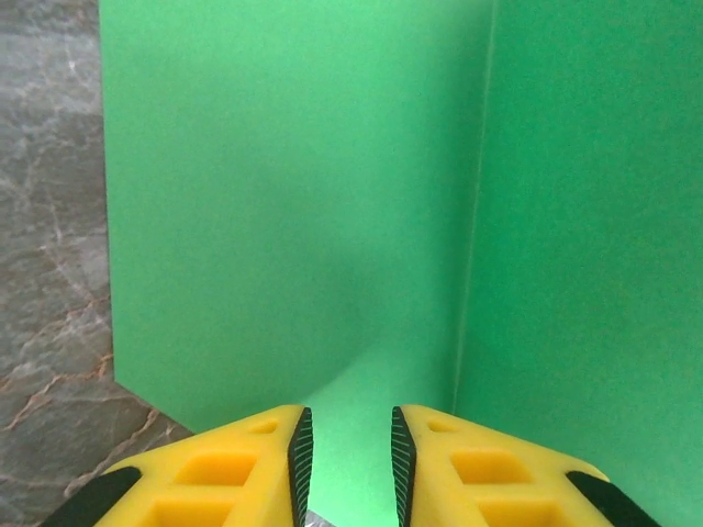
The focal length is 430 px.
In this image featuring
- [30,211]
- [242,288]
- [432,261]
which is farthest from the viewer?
[432,261]

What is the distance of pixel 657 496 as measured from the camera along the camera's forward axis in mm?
75

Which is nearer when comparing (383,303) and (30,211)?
(30,211)

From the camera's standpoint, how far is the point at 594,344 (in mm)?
84

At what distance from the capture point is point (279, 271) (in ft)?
0.302

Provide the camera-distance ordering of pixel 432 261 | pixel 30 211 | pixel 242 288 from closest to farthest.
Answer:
pixel 30 211
pixel 242 288
pixel 432 261

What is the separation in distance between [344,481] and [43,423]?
71mm

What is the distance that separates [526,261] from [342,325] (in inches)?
1.77

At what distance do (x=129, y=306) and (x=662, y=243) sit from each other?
93 millimetres

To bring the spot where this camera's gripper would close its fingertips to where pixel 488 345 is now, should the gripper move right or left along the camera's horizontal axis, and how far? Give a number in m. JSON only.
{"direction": "right", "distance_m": 0.035}

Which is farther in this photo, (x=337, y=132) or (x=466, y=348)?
(x=466, y=348)

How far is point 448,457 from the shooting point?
68mm

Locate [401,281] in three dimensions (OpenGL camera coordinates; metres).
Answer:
(0.014, -0.004, -0.108)

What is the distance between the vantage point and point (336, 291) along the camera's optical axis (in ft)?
0.328

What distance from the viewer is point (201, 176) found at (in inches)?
3.18

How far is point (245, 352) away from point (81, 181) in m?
0.044

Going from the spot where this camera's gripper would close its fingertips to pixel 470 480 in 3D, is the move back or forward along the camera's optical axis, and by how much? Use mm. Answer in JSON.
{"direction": "back", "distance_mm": 22}

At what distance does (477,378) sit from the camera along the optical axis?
0.114 meters

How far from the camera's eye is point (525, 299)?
9.8 centimetres

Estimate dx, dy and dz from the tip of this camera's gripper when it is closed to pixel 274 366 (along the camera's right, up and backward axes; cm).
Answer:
(-1.7, 1.2, -0.2)

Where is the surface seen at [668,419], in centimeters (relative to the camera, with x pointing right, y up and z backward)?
(5.5, -2.6, -7.3)

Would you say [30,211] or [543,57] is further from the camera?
[543,57]

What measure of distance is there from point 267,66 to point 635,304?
0.267 ft

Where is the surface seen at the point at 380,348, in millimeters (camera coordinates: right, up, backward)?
(9, -21, -109)

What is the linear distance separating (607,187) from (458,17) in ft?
0.177

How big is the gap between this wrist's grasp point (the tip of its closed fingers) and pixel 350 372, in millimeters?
15

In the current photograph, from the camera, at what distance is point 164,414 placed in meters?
0.084
